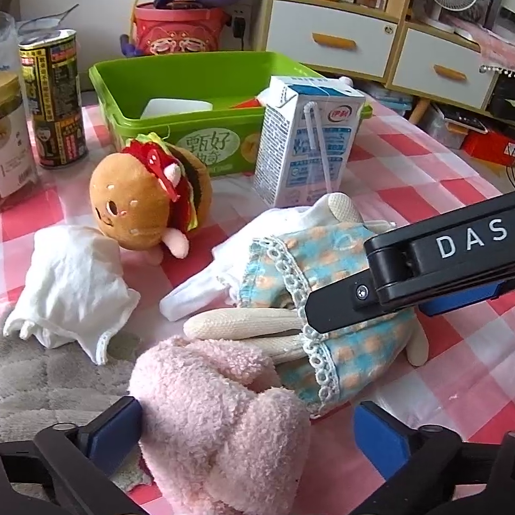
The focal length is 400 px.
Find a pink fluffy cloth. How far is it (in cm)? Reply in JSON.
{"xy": [226, 437], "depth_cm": 12.7}
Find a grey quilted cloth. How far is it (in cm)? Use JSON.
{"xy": [18, 389], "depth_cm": 17.7}
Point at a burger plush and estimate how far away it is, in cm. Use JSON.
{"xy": [152, 191], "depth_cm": 21.6}
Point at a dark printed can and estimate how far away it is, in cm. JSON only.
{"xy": [48, 53], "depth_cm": 24.8}
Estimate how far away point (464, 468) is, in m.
0.086
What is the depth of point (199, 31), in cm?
88.6
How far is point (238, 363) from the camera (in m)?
0.154
